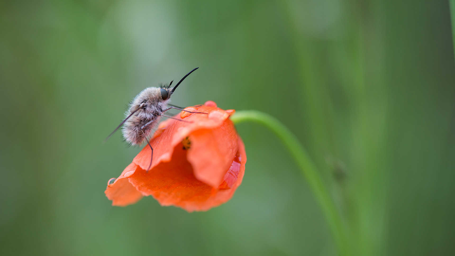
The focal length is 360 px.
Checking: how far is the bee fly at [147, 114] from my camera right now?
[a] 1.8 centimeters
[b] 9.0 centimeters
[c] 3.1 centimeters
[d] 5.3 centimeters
d

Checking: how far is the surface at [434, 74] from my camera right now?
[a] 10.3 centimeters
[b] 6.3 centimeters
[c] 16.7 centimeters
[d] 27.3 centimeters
b

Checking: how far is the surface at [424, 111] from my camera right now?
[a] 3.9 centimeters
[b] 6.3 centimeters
b

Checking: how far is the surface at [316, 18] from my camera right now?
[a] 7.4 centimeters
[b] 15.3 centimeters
a

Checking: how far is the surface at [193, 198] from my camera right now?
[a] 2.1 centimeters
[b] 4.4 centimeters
b

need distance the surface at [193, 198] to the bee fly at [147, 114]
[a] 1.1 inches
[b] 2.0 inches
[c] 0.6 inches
c

